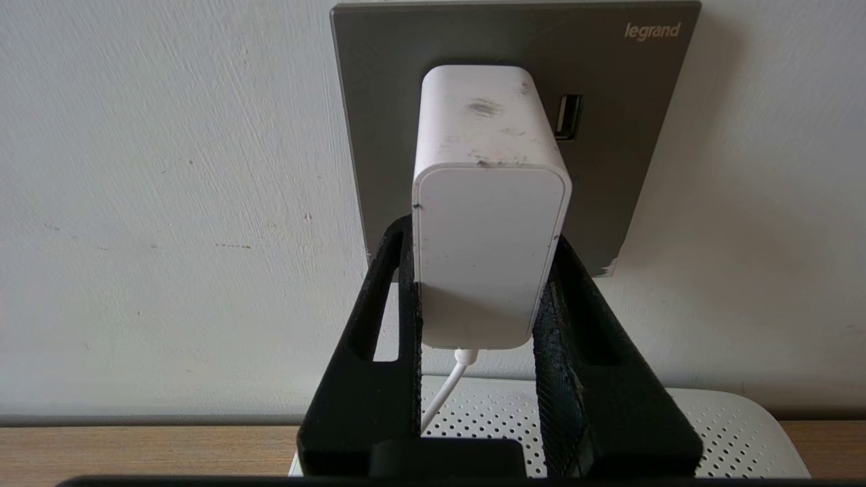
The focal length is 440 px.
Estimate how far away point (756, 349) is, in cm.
21.6
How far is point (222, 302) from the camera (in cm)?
19.6
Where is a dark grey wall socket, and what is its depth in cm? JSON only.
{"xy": [608, 170], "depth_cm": 13.8}
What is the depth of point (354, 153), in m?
0.13
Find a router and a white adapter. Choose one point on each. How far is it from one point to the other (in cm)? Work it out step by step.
Router: at (731, 433), depth ≈ 19.5 cm
White adapter: at (490, 237), depth ≈ 9.3 cm
Difference in the image plane ≈ 15.0 cm
Depth difference = 19.5 − 9.3 = 10.2 cm
Distance = √(difference in the image plane² + depth difference²) = √(15.0² + 10.2²) = 18.1 cm
